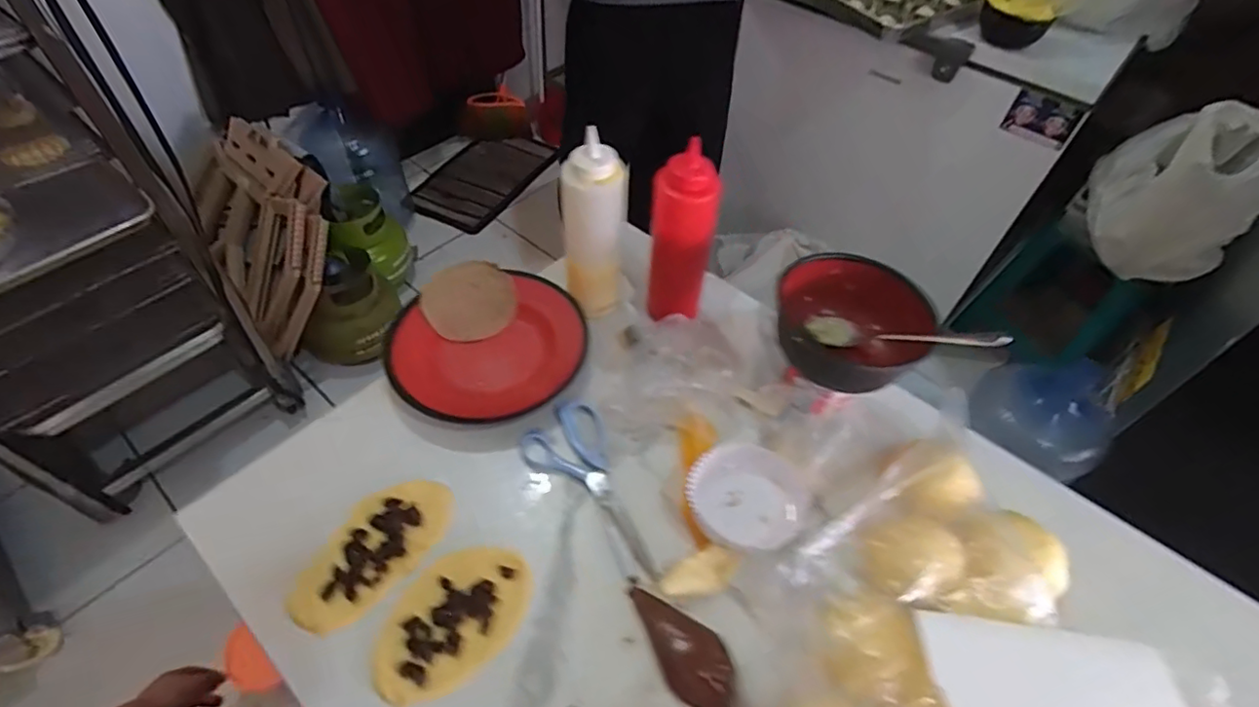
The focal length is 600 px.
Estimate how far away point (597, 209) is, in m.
0.62
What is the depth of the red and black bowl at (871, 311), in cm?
57.4
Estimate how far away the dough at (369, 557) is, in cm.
52.4
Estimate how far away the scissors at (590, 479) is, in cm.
56.8
